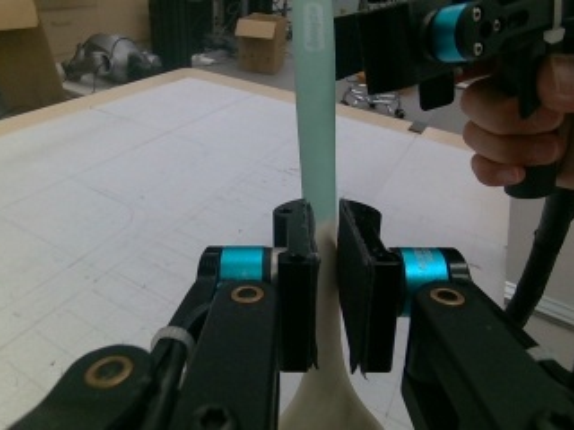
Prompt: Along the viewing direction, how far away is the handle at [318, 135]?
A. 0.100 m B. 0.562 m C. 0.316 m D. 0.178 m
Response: A

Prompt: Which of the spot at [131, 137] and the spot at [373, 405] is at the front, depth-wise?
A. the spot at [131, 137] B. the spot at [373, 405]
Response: B

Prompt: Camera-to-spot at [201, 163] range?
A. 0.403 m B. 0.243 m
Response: A

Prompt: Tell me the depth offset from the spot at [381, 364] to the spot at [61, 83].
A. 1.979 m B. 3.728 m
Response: A

